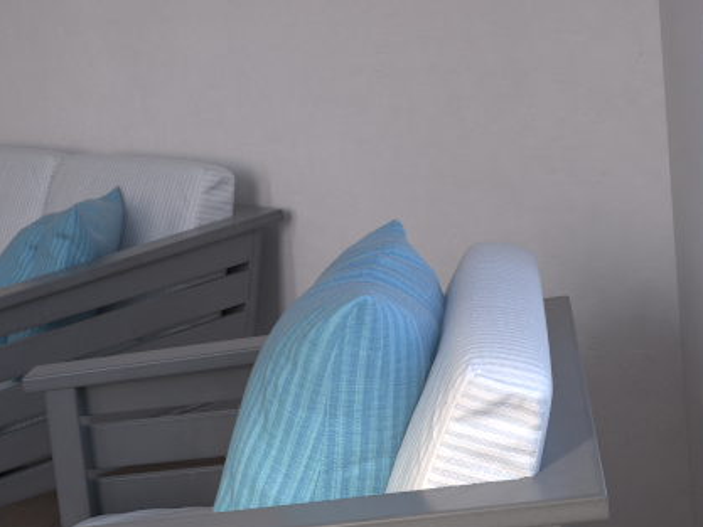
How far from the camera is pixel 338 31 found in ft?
9.72

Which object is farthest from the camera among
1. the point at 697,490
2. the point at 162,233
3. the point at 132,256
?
the point at 162,233

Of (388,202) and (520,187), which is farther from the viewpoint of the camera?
(388,202)

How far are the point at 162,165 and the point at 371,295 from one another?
5.71 feet

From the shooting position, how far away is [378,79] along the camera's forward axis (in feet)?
9.51

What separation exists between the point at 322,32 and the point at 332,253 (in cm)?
46

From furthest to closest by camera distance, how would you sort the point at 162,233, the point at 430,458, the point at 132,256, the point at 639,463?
the point at 162,233, the point at 132,256, the point at 639,463, the point at 430,458

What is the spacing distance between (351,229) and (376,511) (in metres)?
1.65

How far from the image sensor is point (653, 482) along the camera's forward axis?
257cm

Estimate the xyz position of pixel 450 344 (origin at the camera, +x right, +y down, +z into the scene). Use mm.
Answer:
(102, 83, 1567)

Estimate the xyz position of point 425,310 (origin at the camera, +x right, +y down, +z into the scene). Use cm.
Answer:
(8, 5, 170)

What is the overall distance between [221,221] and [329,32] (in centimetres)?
46

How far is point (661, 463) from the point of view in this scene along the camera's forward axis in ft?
8.34

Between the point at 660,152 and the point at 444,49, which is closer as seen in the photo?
the point at 660,152

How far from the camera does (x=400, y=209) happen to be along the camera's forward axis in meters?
2.93

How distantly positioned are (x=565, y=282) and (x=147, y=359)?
804mm

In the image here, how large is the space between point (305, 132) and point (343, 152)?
12cm

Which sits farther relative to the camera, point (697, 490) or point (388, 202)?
point (388, 202)

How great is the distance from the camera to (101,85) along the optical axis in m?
3.73

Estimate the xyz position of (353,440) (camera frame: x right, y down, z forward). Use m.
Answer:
(0.00, 0.19, 1.58)

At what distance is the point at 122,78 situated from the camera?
143 inches

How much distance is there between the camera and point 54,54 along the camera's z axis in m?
3.89

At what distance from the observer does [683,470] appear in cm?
251
